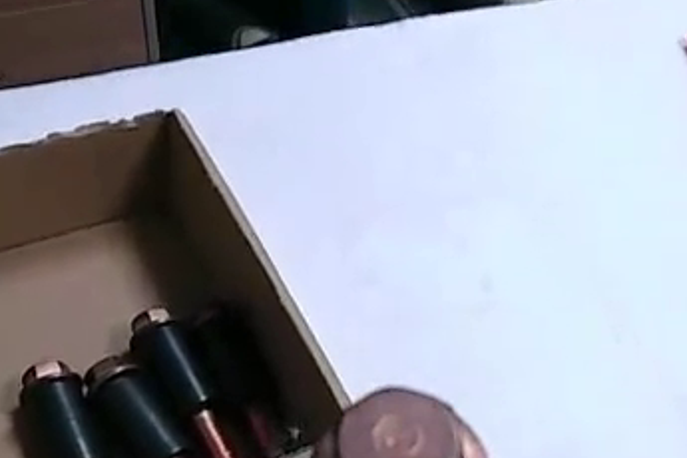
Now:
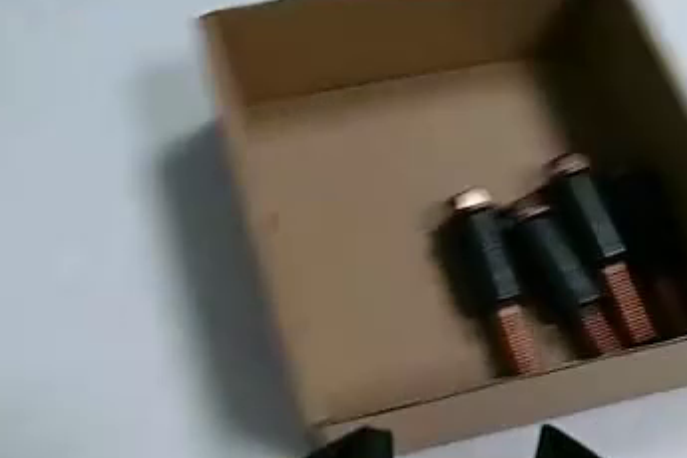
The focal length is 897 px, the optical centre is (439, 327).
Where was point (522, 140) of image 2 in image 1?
[114, 299]
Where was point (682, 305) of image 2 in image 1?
[277, 440]
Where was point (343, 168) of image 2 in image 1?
out of view
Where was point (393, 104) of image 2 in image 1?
out of view
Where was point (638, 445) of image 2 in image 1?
out of view
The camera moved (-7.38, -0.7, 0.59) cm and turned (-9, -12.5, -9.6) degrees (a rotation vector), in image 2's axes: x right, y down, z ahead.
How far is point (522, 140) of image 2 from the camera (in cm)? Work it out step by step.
In image 1: (114, 299)
Lens distortion: small
Corrected for the turn = (114, 299) rotated by (9, 12.5, 9.6) degrees = (338, 125)
Shift in x = 338 - 522 = -184 px
Pixels from centre = 338 - 439 = -101 px
Depth = (focal length · move right - pixels from centre · move ahead) / shift = (897 · (-7.38) - (-101) · 0.59) / (-184) = (-6619.86 - (-59.59)) / (-184) = -6560.27 / (-184) = 35.7 cm
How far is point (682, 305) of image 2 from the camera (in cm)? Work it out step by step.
In image 1: (277, 440)
Lens distortion: small
Corrected for the turn = (277, 440) rotated by (9, 12.5, 9.6) degrees = (470, 286)
Shift in x = 470 - 682 = -212 px
Pixels from centre = 470 - 439 = 31 px
Depth = (focal length · move right - pixels from centre · move ahead) / shift = (897 · (-7.38) - 31 · 0.59) / (-212) = (-6619.86 - 18.29) / (-212) = -6638.15 / (-212) = 31.3 cm
